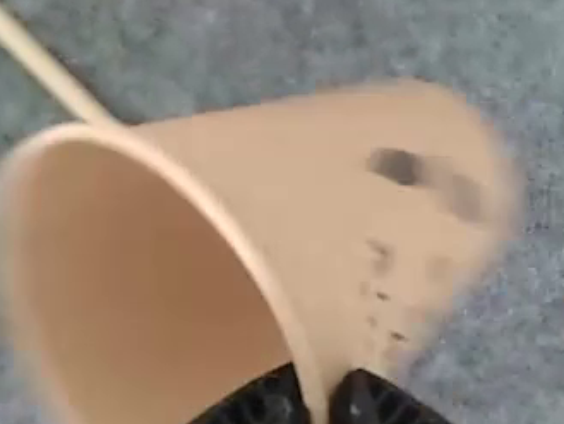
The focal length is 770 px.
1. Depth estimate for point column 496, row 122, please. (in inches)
7.9 in
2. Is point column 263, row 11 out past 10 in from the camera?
No
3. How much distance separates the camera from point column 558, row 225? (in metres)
0.206 m
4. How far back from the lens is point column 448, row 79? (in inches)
7.9 in
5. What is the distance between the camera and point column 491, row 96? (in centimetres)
20.1 cm
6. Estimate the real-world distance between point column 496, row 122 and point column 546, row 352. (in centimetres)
6.8 cm
